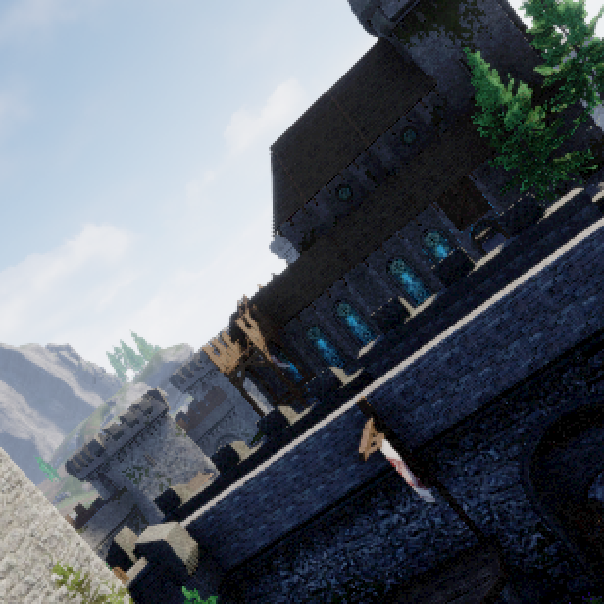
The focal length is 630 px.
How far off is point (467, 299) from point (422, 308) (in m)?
1.70

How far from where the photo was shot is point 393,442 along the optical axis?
21589 millimetres

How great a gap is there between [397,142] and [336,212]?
6555 millimetres

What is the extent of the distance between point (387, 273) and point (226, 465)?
22.5 metres

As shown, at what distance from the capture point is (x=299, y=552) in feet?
79.1

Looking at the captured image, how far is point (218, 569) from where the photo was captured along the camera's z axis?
24.2 m

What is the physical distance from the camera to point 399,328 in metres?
25.0

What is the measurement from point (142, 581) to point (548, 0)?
124 ft

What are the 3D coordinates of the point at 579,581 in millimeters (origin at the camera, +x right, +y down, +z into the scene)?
(9949, 10156, 22281)

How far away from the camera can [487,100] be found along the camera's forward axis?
40.1 m

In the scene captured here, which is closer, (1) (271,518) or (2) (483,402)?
(2) (483,402)

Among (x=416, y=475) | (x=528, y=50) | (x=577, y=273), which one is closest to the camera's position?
(x=577, y=273)

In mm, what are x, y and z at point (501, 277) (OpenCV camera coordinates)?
(7270, -747, 24016)

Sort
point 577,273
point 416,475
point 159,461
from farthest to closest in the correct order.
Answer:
1. point 159,461
2. point 416,475
3. point 577,273

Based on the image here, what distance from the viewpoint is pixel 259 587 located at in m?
24.8

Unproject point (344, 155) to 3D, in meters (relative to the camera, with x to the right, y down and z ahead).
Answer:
(2.94, -10.49, 48.42)

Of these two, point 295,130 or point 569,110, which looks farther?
point 295,130

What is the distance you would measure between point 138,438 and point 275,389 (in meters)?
30.1

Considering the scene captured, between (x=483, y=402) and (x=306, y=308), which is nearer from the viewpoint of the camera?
(x=483, y=402)

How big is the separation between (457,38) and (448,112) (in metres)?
4.69

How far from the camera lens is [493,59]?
4565 cm

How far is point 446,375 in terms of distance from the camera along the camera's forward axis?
70.0 feet

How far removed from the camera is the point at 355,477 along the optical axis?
888 inches
